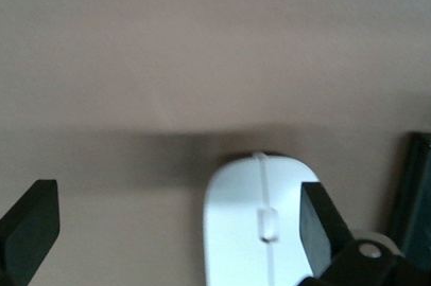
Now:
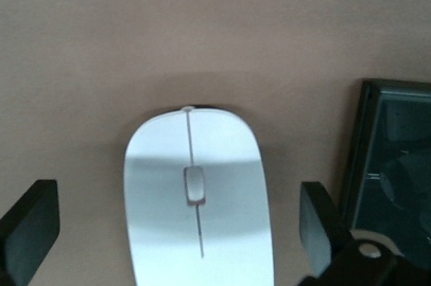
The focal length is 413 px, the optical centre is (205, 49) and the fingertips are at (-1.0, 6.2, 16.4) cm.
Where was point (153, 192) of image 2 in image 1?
[230, 229]
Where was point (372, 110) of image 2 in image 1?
[421, 162]
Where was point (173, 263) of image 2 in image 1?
out of view
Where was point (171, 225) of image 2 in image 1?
[246, 259]
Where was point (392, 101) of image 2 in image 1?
out of view
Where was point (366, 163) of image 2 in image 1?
[415, 209]
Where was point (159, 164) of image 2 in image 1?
[236, 205]
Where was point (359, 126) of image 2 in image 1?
[407, 174]
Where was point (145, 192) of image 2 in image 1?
[224, 229]
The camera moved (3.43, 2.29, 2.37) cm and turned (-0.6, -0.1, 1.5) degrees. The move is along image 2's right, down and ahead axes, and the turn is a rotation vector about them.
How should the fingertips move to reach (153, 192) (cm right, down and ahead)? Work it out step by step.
Match in image 1: (230, 229)
Lens distortion: small
With the camera's turn undone = (230, 229) rotated by (0.6, 0.1, -1.5) degrees = (235, 223)
Disparity in x = 235 − 153 = 82 px
Pixels from centre = 235 − 205 = 30 px
Depth = (focal length × move right − pixels from centre × move ahead) / disparity = (413 × 3.43 − 30 × 2.37) / 82 = (1416.59 − 71.1) / 82 = 1345.49 / 82 = 16.4 cm
Right of the camera = (x − centre x) × depth / focal length = (153 − 205) × 16.4 / 413 = -2.1 cm
Down from the camera = (y − centre y) × depth / focal length = (192 − 49) × 16.4 / 413 = 5.7 cm
From the fingertips = (right, down, depth) − fingertips = (-2.1, 5.7, 16.4) − (-1.0, 6.2, 16.4) = (-1.1, -0.5, 0.0) cm
Is that point where the fingertips would close? yes
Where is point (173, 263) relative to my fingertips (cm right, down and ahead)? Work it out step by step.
Match in image 1: out of view, so can't triangulate
Depth by eye ≈ 16.4 cm
Right of the camera = (x − centre x) × depth / focal length = (173 − 205) × 16.4 / 413 = -1.3 cm
Down from the camera = (y − centre y) × depth / focal length = (263 − 49) × 16.4 / 413 = 8.5 cm
From the fingertips = (right, down, depth) − fingertips = (-1.3, 8.5, 16.4) − (-1.0, 6.2, 16.4) = (-0.3, 2.3, 0.0) cm
Is that point where the fingertips would close? no
